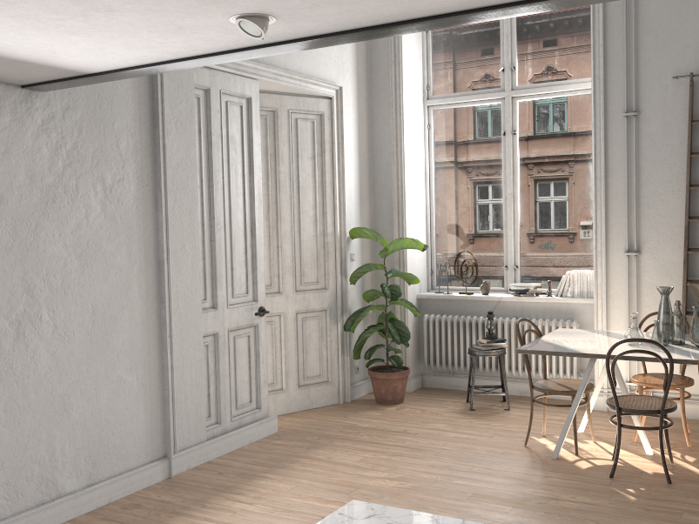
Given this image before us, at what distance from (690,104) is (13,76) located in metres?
4.91

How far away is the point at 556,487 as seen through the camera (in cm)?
479

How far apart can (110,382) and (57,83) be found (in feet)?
5.95

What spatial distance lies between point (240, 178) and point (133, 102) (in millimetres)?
1205

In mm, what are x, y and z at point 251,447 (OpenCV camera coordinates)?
(-740, 1398, 5820)

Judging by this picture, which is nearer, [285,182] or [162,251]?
[162,251]

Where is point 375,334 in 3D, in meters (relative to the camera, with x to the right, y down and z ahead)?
(0.26, 0.73, 7.74)

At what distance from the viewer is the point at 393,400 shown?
23.1 ft

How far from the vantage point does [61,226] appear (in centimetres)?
445

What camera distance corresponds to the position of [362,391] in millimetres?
7457

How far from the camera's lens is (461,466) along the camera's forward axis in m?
5.25

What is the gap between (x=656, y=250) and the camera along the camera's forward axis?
6.37m

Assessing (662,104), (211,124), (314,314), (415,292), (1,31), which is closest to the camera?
(1,31)

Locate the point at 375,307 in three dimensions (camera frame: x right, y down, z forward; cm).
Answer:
(24, 42, 707)

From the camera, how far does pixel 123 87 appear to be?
4847 millimetres

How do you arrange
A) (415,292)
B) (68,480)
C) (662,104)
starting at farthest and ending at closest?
(415,292) → (662,104) → (68,480)

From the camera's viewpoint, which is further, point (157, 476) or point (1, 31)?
point (157, 476)

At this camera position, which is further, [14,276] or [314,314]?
[314,314]

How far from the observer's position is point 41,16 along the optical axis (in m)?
2.87

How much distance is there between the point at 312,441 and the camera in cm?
594

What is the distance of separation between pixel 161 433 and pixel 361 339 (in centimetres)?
242

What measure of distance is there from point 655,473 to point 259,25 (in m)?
3.86

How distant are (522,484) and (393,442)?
4.12 ft
